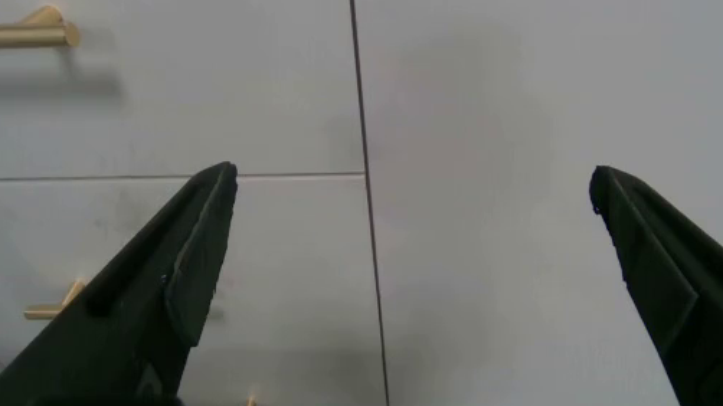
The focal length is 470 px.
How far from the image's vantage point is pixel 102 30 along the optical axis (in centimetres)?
24.8

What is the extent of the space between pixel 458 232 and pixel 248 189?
157 millimetres

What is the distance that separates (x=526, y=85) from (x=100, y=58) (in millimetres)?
237

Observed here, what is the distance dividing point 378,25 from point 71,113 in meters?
0.19

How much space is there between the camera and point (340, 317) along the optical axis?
1.452 feet

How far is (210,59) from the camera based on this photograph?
25.9 centimetres

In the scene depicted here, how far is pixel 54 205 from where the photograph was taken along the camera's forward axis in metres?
0.34

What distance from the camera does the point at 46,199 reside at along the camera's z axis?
0.34 m

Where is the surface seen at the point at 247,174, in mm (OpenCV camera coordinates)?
(-77, -19, 322)

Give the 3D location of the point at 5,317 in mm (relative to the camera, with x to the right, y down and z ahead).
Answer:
(-325, 104, 446)

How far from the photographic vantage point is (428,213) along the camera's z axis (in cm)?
34.3

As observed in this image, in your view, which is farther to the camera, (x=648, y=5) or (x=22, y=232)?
(x=22, y=232)

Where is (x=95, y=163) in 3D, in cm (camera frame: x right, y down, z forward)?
(-17.2, -2.6, 31.3)

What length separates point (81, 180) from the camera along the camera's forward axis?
0.33 meters

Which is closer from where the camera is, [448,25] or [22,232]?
[448,25]

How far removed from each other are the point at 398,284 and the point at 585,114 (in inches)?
8.10

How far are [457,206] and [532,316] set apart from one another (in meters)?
0.17

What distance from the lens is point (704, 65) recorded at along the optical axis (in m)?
0.25

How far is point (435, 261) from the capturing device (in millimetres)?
383

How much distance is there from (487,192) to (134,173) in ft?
0.78
